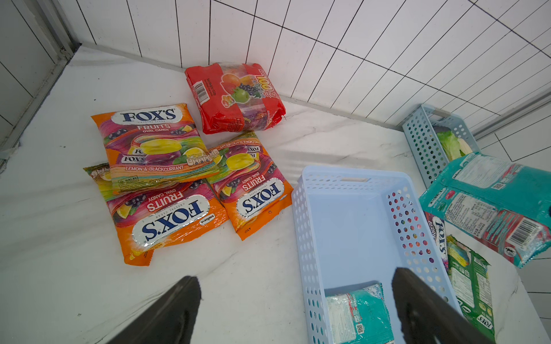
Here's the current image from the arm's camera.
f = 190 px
Input: I'm curious how wide the red bag seen at [240, 103] is. Roughly is fine.
Output: about 157 mm
Input: will need to grip the orange candy bag seen at [251, 187], how wide is it
Roughly is fine.
Output: about 118 mm
